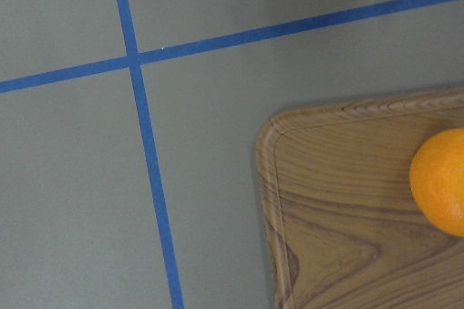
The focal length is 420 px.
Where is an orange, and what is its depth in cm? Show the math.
Position in the image: (457, 167)
Edge pixels: (455, 128), (455, 234)
Span in pixels = 234 - 128 = 106 px
Actual span: about 7.1 cm
Distance from the camera = focal length * actual span / span in pixels = 420 * 7.1 / 106 = 28.1 cm
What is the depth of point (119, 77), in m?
0.37
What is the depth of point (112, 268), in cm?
36.9
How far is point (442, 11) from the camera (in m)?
0.34
